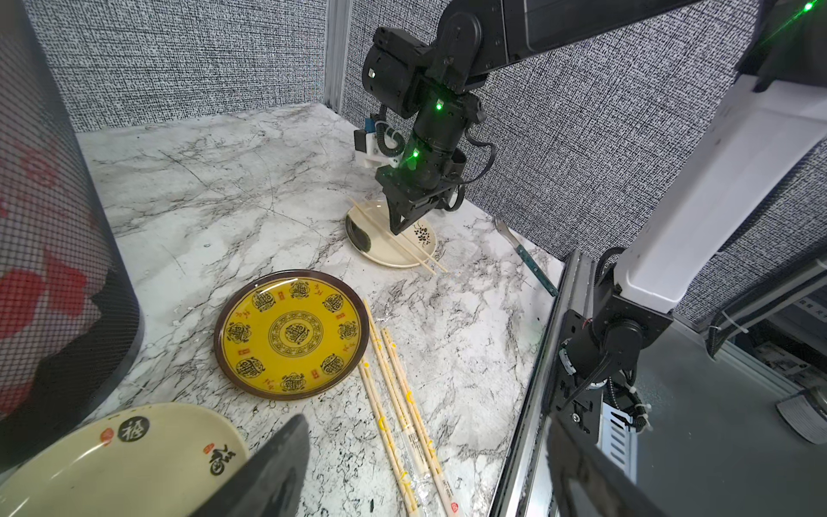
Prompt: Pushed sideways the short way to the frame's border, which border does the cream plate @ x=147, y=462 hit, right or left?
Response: left

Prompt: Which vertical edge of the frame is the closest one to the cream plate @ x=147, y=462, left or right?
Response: left

